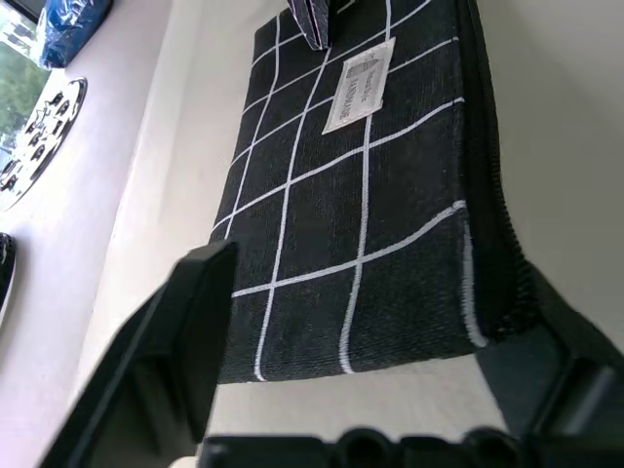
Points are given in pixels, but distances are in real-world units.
point-to-point distance the spot at pixel (101, 31)–the spot at pixel (158, 151) - 0.38 metres
point-to-point distance the spot at pixel (233, 174)–the spot at pixel (464, 200) - 0.13 metres
point-to-point distance the spot at pixel (304, 165)–the spot at pixel (58, 252) - 0.26 metres
the spot at pixel (101, 31) vs the spot at pixel (304, 165) farther - The spot at pixel (101, 31)
